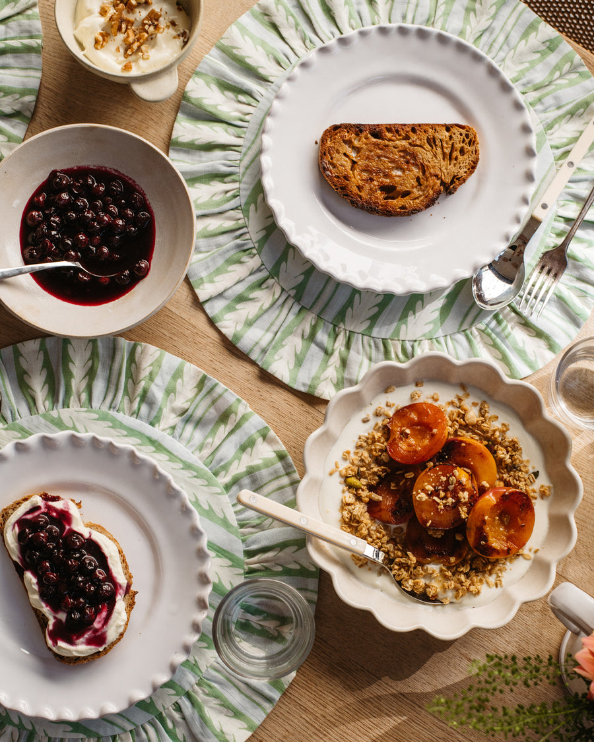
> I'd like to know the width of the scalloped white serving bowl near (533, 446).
21.9 centimetres
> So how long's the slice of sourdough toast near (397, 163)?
12.6 centimetres
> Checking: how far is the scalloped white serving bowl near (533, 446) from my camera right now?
76.0 centimetres
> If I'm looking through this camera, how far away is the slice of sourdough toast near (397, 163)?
76.8 centimetres
